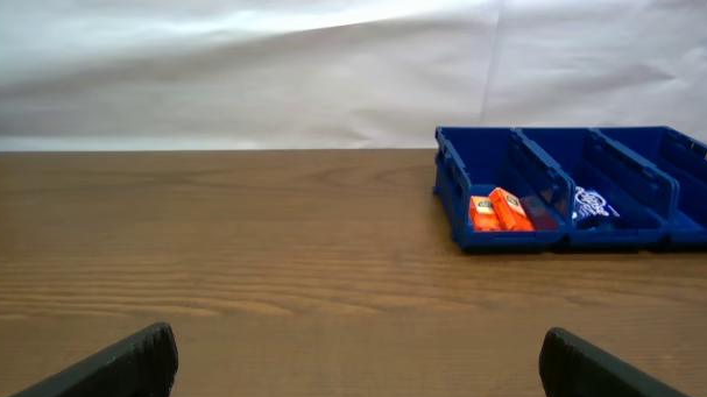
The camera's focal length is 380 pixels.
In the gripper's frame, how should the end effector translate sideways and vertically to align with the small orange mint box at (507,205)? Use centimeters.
The in-plane displacement from the gripper axis to the small orange mint box at (507,205) amounts to 14.6 centimeters to the right and 9.9 centimeters down.
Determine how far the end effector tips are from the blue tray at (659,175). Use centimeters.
The blue tray at (659,175) is located 40.3 centimeters from the end effector's fingertips.
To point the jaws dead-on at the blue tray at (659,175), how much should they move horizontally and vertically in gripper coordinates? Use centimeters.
In the tool frame, pointing the fingers straight at the blue tray at (659,175) calls for a shift of 27.9 centimeters to the right and 5.6 centimeters down.
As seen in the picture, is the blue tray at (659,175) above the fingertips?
Yes.
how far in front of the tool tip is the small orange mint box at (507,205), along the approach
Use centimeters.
Measured along the approach axis, the fingertips are short of the small orange mint box at (507,205) by 29.8 centimeters.
